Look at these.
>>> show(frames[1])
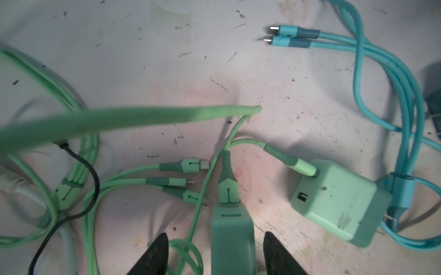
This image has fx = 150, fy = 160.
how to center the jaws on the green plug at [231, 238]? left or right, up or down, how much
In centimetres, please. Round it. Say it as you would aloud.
one centimetre to the right and one centimetre up
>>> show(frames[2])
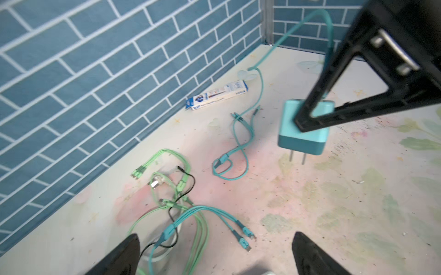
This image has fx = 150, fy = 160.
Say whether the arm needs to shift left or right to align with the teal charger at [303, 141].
right
